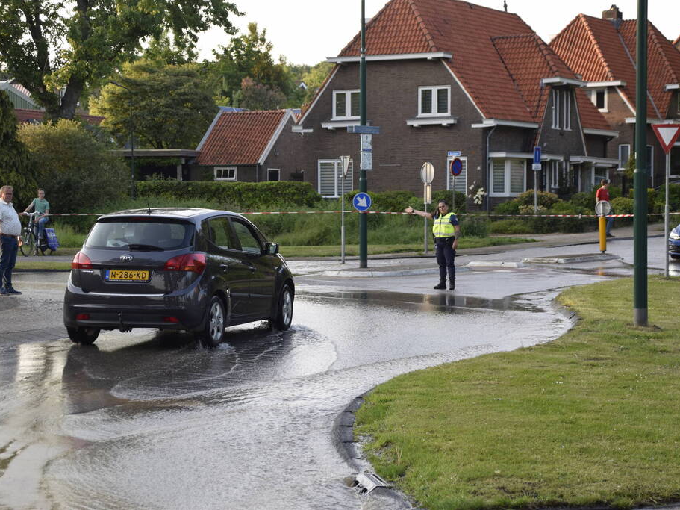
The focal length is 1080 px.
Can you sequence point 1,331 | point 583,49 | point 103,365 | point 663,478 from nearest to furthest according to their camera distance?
point 663,478
point 103,365
point 1,331
point 583,49

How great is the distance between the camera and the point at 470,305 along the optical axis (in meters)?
17.7

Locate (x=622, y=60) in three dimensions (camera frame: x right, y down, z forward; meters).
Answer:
(16.64, -11.41, 63.50)

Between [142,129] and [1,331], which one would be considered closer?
[1,331]

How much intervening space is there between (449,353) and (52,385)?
4.48 metres

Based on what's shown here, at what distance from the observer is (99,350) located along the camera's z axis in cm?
1239

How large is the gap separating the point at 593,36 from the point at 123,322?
54.7 m

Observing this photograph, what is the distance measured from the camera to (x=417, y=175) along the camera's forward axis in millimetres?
47863

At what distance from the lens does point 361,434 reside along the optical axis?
25.8 feet

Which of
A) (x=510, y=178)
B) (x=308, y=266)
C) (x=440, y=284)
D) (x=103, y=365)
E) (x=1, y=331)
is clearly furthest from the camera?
(x=510, y=178)

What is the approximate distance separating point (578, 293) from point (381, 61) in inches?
1231

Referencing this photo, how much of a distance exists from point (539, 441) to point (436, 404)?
1573mm

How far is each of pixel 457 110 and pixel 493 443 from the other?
4055cm

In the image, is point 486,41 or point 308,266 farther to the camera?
point 486,41

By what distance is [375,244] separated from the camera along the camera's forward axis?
1358 inches

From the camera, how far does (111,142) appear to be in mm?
65070

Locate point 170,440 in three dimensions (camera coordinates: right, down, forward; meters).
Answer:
(-1.21, 1.32, 7.76)

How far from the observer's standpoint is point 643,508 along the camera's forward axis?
5.96m

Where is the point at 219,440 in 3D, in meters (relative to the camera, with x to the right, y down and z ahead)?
(-0.86, 1.33, 7.77)

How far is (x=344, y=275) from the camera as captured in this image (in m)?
23.7

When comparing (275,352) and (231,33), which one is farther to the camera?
(231,33)

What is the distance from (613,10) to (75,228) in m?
43.6

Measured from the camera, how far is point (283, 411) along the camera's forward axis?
888 cm
